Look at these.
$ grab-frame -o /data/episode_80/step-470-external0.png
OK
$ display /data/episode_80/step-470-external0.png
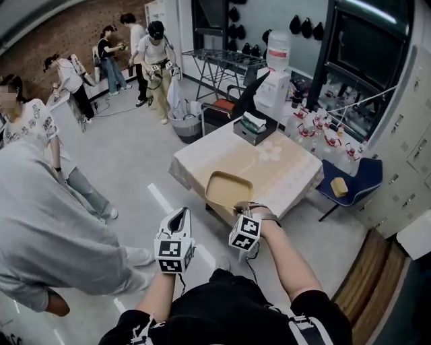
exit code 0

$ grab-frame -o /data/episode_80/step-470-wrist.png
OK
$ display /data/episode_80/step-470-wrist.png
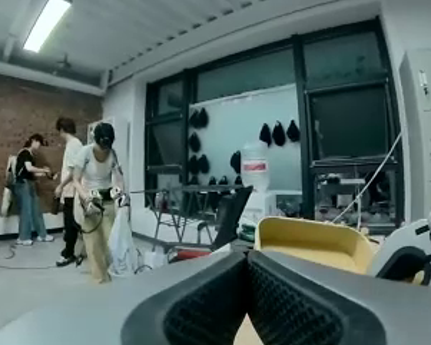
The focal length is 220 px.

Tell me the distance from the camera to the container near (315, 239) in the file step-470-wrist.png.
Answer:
0.28 metres or so.
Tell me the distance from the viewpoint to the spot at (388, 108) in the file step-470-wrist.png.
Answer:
About 1.98 metres from the camera.
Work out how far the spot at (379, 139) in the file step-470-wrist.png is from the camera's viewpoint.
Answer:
About 2.10 metres.
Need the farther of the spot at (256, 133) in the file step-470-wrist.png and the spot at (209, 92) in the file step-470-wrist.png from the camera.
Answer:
The spot at (209, 92) in the file step-470-wrist.png, I'd say.
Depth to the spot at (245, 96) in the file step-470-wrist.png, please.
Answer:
The camera is 3.03 metres from the spot at (245, 96) in the file step-470-wrist.png.
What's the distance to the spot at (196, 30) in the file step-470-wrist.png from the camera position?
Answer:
Estimated at 2.97 metres.
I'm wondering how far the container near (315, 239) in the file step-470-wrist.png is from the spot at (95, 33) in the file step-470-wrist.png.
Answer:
Looks like 4.15 metres.
